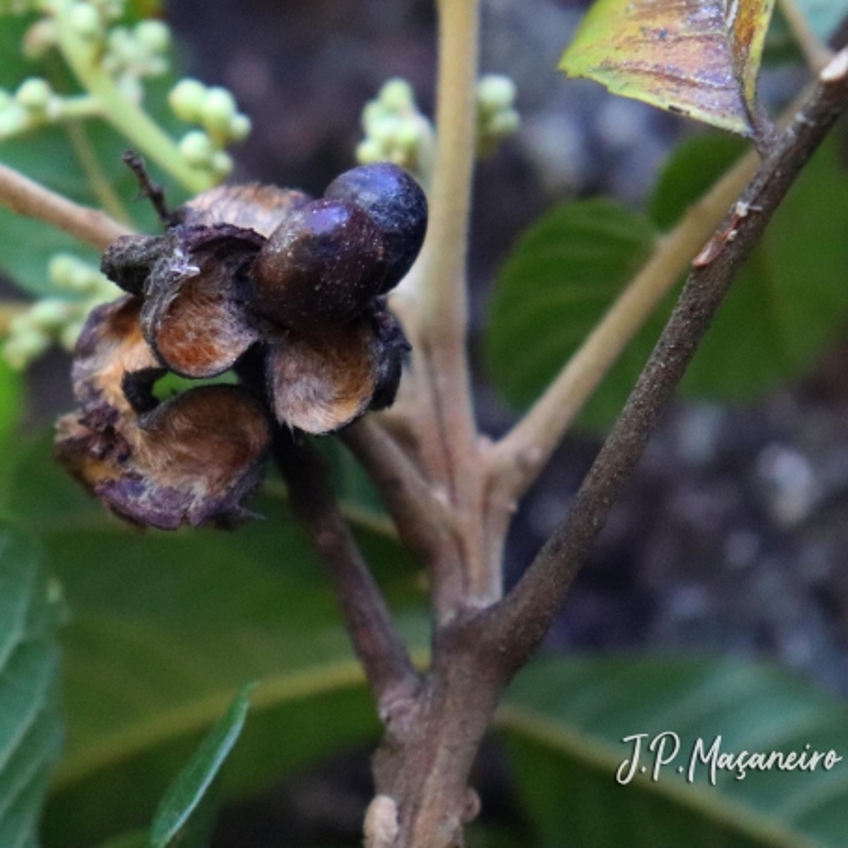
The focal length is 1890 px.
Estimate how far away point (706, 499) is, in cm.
21.4
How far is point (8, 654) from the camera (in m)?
0.154
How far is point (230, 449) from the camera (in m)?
0.135
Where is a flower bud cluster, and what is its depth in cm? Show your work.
Location: (56, 312)
Edge pixels: (10, 365), (96, 268)
Apparent size = sqrt((96 - 10)**2 + (365 - 268)**2) = 130 px
Real size ~ 1.1 cm
Depth = focal length * real size / apparent size = 1890 * 1.1 / 130 = 16.0 cm
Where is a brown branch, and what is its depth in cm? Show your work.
Location: (350, 579)
Edge pixels: (286, 434), (406, 710)
Apparent size = sqrt((406 - 286)**2 + (710 - 434)**2) = 301 px
Real size ~ 2.3 cm
Depth = focal length * real size / apparent size = 1890 * 2.3 / 301 = 14.4 cm
